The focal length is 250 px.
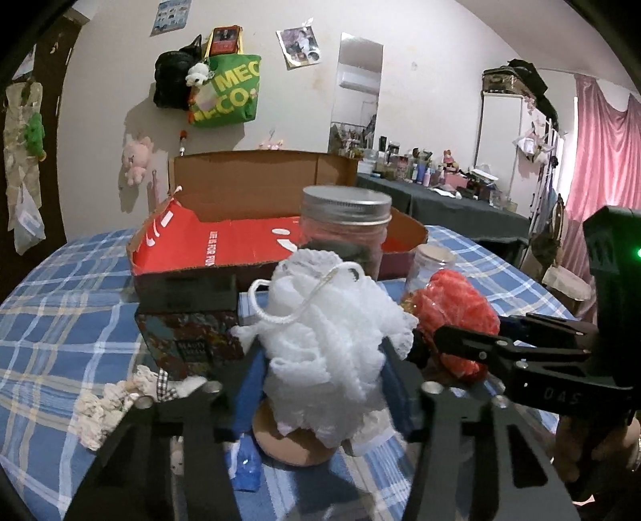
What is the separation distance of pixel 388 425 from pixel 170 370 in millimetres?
152

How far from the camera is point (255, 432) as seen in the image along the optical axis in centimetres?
11.3

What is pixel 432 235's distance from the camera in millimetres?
513

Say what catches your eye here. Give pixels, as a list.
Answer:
- cream scrunchie (104, 405)
- white mesh puff (324, 332)

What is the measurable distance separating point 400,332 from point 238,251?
0.930ft

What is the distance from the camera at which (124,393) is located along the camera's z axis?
4.47 inches

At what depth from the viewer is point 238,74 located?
775 millimetres

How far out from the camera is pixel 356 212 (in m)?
0.125

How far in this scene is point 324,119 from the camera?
3.891ft

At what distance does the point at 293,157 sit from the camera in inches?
16.98

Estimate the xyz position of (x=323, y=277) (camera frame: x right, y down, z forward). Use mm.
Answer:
(1, 0, 106)

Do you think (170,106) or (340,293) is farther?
(170,106)

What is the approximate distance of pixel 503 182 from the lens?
1.382m

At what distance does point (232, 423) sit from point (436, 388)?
0.068m

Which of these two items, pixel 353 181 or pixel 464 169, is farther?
pixel 464 169

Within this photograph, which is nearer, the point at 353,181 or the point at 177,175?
the point at 177,175

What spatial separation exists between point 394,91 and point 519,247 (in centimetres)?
133.9

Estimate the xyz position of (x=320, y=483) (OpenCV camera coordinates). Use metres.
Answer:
(0.000, 0.115, 0.102)
